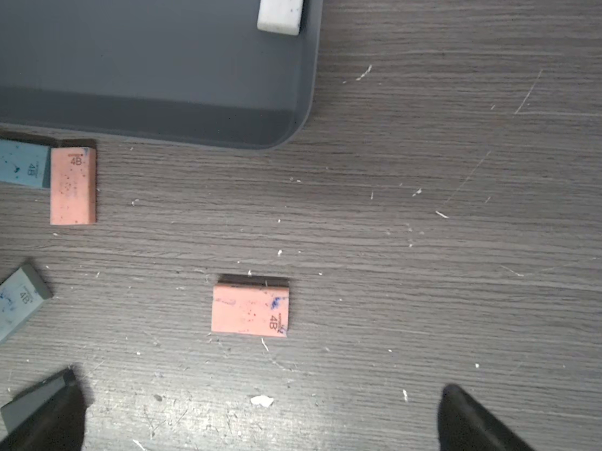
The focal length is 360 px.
Q: For this frame, decide whether the end effector is aligned with the pink eraser to within 2.6 cm. Write 1 for yes and 0 for no.
A: 0
Q: Given the wrist camera frame, should the end effector be moved up or down to point directly at the dark grey storage box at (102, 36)?
A: up
Q: Tell me the along-axis distance from the gripper's tips to the pink eraser. In centimeters, please.
A: 9.6
Q: Would the hand remain short of the dark grey storage box following a 37 cm forward move along its axis? Write 1 for yes and 0 for no.
A: 0
Q: Do I correct left or right to get aligned with the dark grey storage box?
A: left
